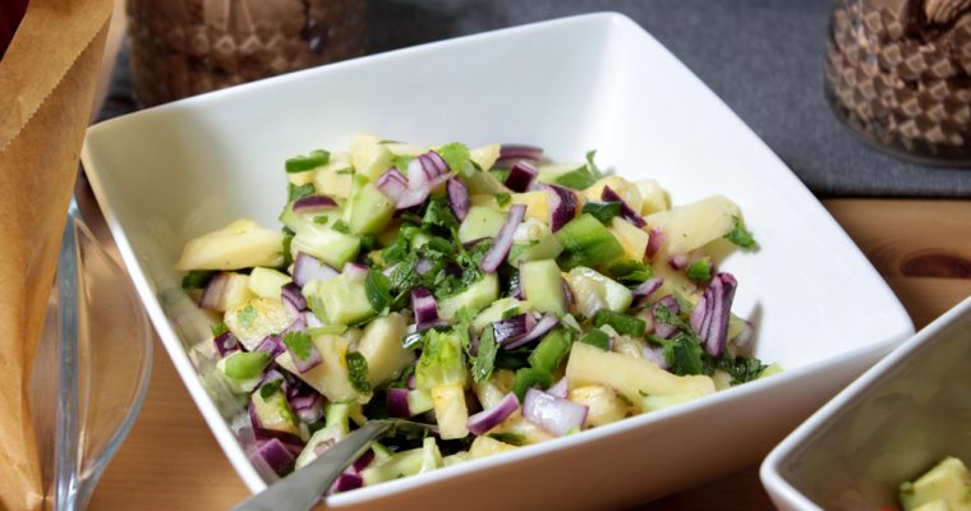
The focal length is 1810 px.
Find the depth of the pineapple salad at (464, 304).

55.1 centimeters

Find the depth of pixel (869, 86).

68.2 centimeters

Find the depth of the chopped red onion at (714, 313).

55.4 centimeters

